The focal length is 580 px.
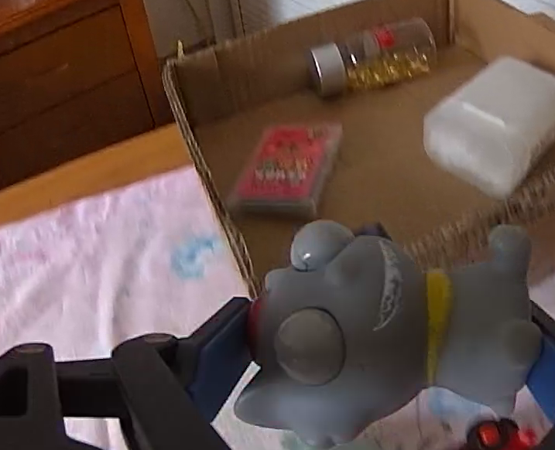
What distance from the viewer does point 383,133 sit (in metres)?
0.398

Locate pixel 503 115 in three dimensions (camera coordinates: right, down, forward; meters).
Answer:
(0.131, -0.064, 0.314)

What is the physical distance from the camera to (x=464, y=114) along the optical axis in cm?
32.1

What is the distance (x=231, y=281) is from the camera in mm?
345

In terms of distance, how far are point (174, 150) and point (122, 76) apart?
0.784 meters

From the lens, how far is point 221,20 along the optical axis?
63.20 inches

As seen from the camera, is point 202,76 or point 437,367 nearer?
point 437,367

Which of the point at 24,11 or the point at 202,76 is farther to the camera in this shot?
the point at 24,11

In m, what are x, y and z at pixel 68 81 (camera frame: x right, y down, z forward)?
(-0.430, -0.276, 1.087)

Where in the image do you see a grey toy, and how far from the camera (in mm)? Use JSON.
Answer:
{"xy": [384, 335], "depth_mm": 120}

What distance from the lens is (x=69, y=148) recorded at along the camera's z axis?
46.35 inches

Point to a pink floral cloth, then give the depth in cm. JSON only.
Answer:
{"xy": [97, 242], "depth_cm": 38.8}

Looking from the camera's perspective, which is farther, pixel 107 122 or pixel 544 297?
pixel 107 122

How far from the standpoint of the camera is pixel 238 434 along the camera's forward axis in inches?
10.77

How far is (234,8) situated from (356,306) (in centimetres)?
157.9

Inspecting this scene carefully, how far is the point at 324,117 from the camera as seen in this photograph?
1.393ft

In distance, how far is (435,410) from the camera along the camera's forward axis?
0.858ft

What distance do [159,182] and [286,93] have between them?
124 millimetres

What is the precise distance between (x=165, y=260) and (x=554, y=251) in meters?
0.235
